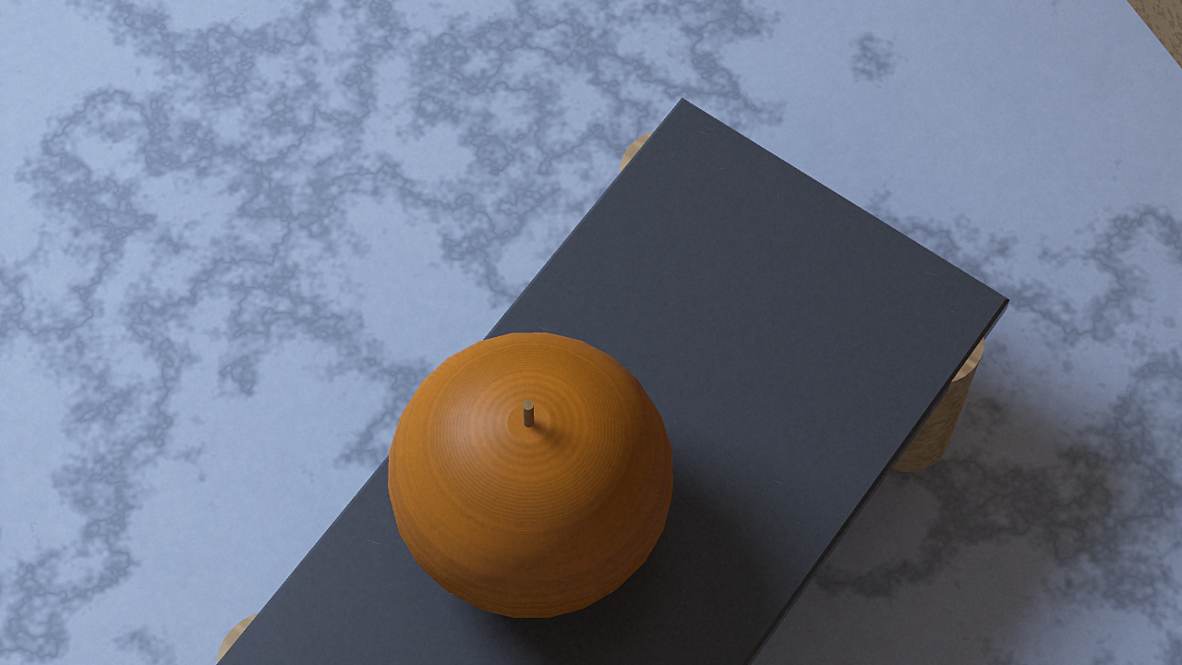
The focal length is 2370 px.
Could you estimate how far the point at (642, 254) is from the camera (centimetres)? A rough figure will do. 64 cm.
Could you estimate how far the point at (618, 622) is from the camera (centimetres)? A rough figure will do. 60 cm.
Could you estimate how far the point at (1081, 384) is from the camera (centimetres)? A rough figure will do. 70 cm.
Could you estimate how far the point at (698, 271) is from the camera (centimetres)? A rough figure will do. 64 cm.
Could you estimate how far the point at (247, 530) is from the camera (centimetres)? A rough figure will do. 68 cm.
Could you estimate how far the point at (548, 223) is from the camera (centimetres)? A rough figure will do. 72 cm.
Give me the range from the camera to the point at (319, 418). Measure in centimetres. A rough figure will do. 69 cm.
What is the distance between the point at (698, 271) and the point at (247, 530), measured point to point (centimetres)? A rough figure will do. 15 cm.
